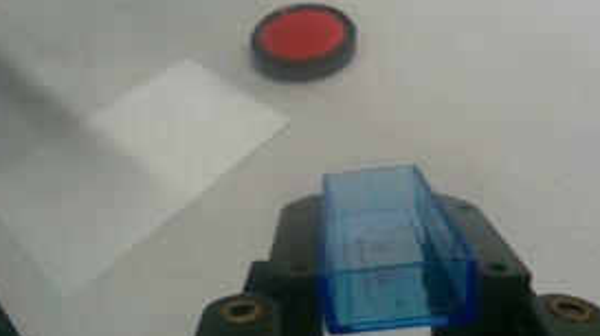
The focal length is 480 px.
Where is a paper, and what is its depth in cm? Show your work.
Location: (82, 198)
Edge pixels: (22, 243), (226, 82)
Apparent size = √((226 − 22)² + (243 − 82)²) = 260 px
Real size ≈ 14.6 cm
Distance = focal length × real size / apparent size = 480 × 14.6 / 260 = 27.0 cm
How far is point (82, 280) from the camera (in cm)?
22.4
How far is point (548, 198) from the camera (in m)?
0.23
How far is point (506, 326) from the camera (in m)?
0.07
